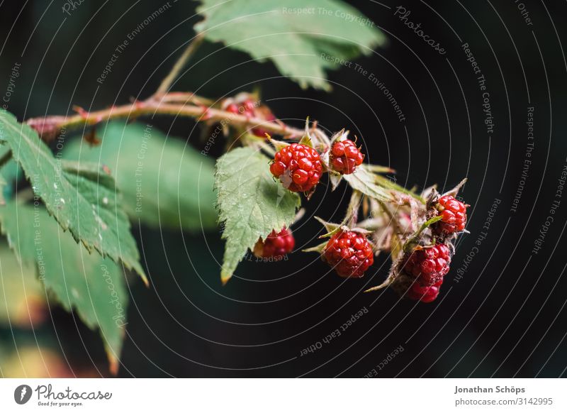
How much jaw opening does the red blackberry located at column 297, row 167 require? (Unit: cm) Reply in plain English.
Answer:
The width across the red blackberry located at column 297, row 167 works out to 1.2 cm.
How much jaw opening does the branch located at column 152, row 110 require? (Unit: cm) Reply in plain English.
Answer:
The width across the branch located at column 152, row 110 works out to 0.4 cm.
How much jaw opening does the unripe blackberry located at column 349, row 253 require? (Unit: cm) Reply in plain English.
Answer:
The width across the unripe blackberry located at column 349, row 253 works out to 1.2 cm.
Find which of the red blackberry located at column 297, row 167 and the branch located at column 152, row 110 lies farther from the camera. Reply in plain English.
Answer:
Of the red blackberry located at column 297, row 167 and the branch located at column 152, row 110, the more distant from the viewpoint is the branch.
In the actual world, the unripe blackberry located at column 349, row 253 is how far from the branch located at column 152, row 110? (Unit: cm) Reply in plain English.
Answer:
The Euclidean distance from the unripe blackberry located at column 349, row 253 to the branch located at column 152, row 110 measures 7.1 cm.
